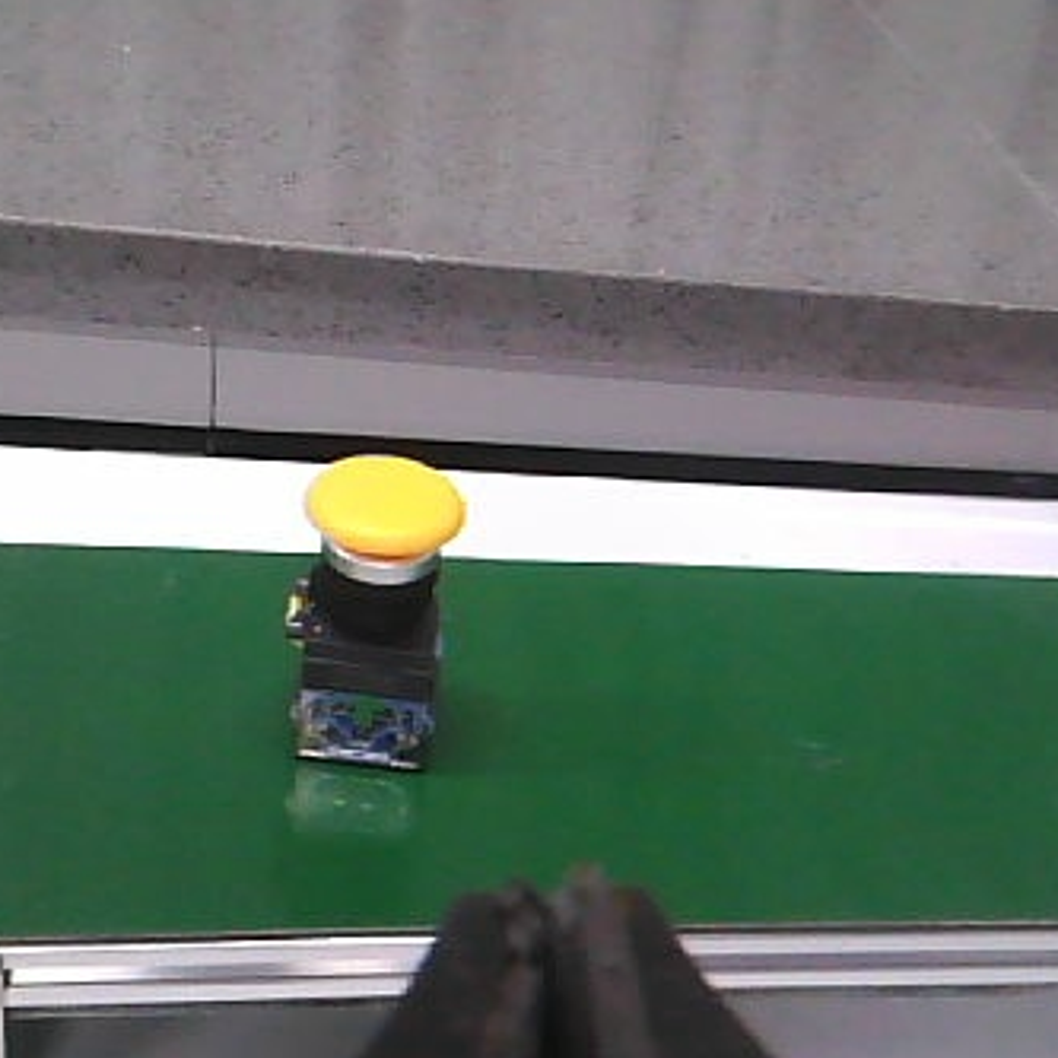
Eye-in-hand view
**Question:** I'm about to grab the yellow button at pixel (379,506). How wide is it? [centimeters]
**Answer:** 3.7

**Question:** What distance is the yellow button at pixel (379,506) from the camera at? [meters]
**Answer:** 0.367

